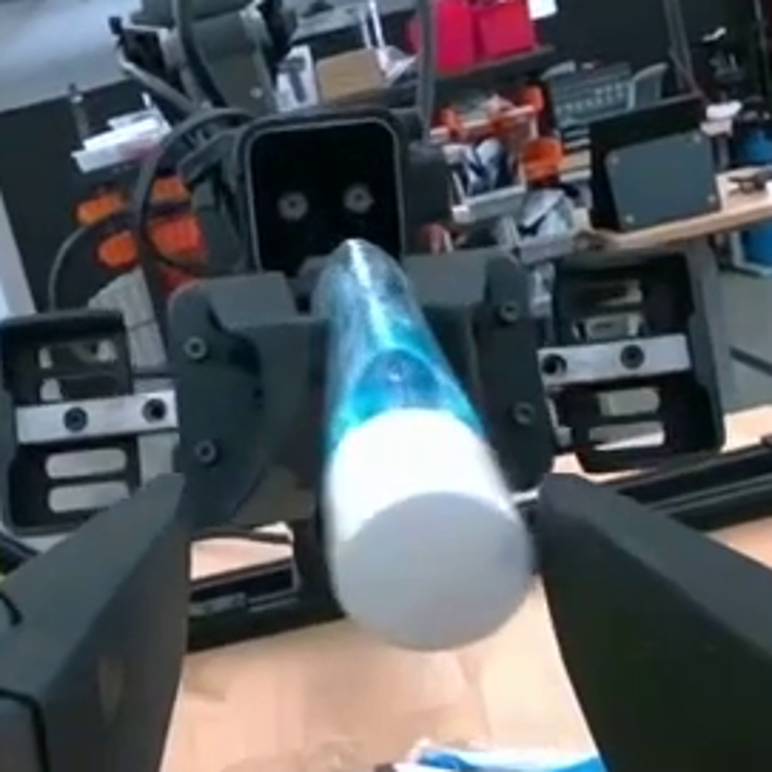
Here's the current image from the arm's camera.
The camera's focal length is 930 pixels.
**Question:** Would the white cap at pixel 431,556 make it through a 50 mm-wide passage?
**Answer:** Yep

